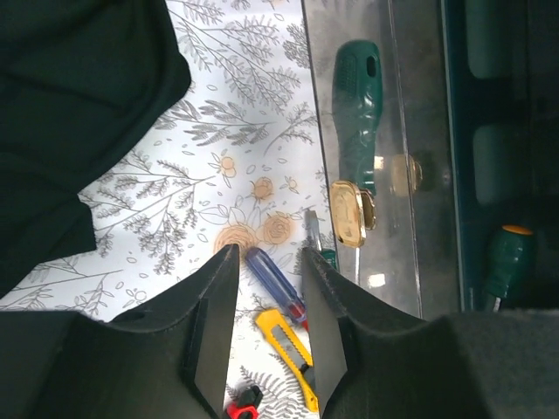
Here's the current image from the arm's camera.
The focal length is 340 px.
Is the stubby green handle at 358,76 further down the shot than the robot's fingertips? no
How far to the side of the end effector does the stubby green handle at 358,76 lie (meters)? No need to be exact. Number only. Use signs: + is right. +0.05
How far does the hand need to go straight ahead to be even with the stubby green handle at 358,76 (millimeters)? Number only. 109
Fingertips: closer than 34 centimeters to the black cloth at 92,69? yes
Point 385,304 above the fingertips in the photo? no
